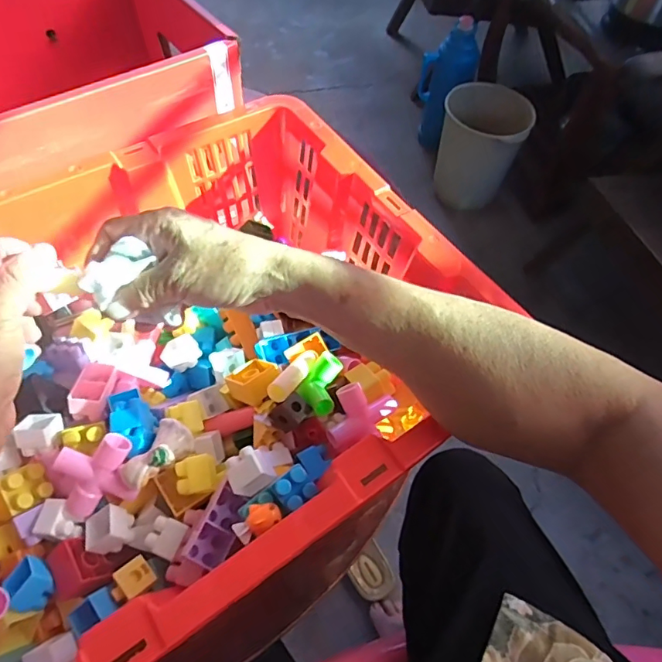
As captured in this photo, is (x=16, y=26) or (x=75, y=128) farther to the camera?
(x=16, y=26)

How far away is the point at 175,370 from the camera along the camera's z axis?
0.433 m

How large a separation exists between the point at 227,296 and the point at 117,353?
0.191m

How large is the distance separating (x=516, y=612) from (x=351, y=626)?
0.498m

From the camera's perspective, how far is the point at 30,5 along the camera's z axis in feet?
1.788

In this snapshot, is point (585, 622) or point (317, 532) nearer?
point (317, 532)

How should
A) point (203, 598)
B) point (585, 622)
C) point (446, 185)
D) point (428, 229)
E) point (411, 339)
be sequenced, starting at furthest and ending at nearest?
point (446, 185), point (585, 622), point (428, 229), point (411, 339), point (203, 598)

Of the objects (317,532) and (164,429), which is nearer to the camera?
(317,532)

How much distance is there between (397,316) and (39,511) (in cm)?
27.6

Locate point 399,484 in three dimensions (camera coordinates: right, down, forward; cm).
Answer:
(6.1, 13.8, 44.6)

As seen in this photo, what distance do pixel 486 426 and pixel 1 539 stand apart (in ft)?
1.118

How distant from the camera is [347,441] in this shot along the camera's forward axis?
0.368 metres

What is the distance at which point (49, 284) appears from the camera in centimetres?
29.8

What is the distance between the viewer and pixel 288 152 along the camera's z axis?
1.676ft

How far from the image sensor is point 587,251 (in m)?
1.258

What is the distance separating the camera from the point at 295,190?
0.536m

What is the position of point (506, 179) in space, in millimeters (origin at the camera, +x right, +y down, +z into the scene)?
(562, -485, 1584)

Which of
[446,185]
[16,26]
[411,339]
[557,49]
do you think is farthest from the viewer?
[557,49]

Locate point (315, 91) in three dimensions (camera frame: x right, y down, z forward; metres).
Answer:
(-0.060, -0.954, 1.978)

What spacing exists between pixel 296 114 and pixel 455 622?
49.4cm

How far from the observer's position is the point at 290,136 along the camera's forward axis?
49.8cm

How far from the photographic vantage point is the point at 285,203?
55.6cm

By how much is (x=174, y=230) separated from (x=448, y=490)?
39.2 centimetres
